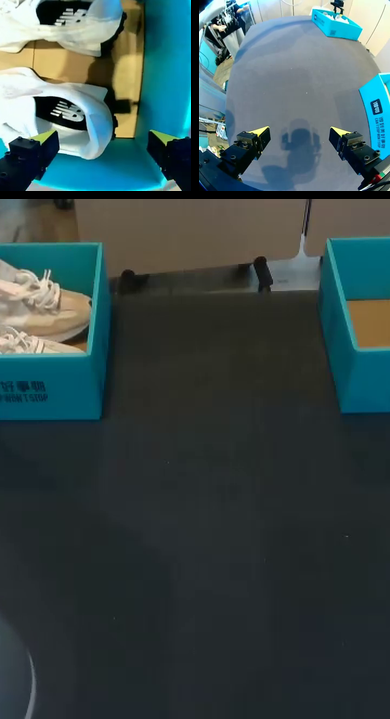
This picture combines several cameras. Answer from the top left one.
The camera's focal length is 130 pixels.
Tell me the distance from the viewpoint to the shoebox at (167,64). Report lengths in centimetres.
13.0

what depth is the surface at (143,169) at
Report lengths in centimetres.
14.6

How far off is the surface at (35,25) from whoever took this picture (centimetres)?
11.4

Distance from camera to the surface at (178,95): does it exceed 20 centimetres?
no

